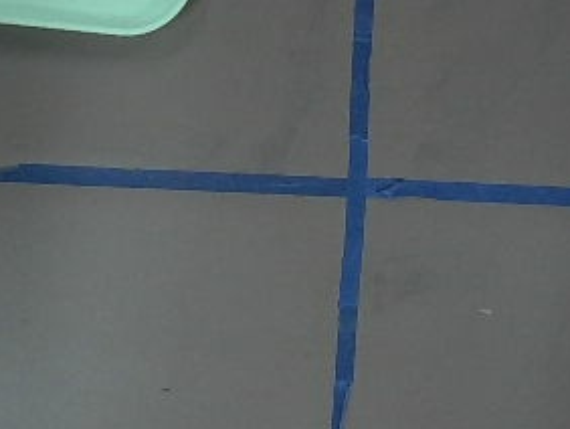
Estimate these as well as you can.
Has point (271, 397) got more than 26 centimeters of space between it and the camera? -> Yes.
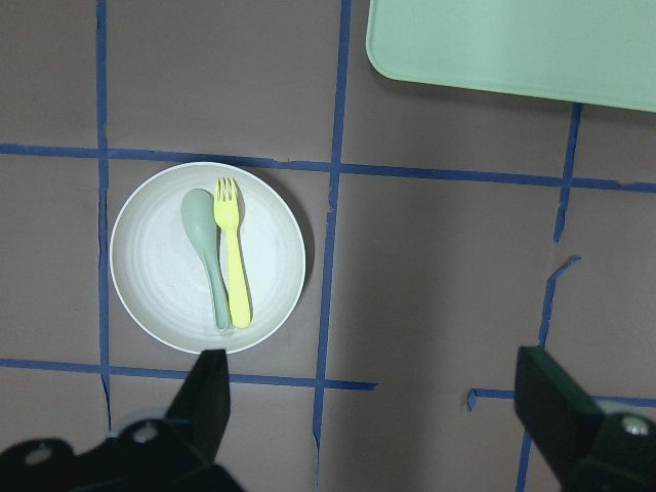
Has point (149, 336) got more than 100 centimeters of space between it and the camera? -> No.
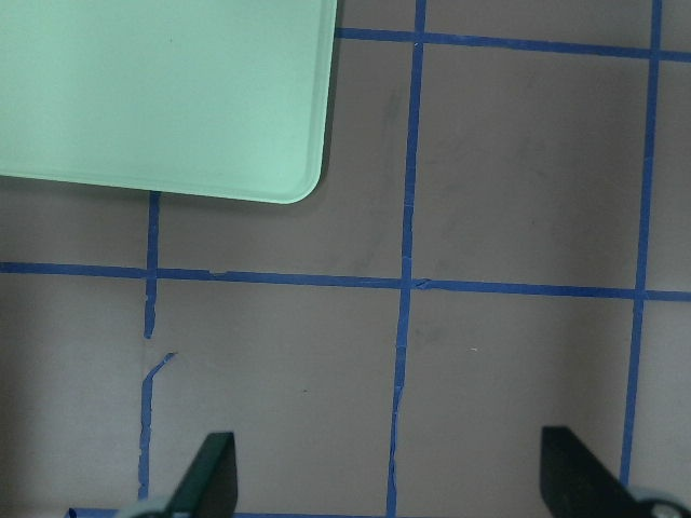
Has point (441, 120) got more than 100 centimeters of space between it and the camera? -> No.
